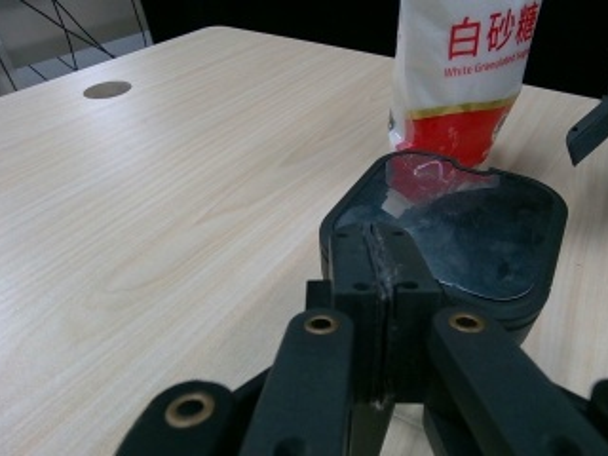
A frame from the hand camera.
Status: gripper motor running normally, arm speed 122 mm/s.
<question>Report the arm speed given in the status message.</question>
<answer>The arm speed is 122 mm/s.</answer>
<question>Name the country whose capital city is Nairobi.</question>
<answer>Kenya</answer>
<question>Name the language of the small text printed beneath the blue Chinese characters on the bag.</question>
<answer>The characters are red; the small text is English</answer>
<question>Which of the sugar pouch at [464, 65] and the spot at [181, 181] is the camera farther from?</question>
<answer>the spot at [181, 181]</answer>
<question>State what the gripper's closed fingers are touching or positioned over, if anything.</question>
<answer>A dark, rounded-cornered object</answer>
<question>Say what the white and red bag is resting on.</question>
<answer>A light wood-grain table</answer>
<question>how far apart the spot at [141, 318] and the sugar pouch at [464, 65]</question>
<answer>230 mm</answer>
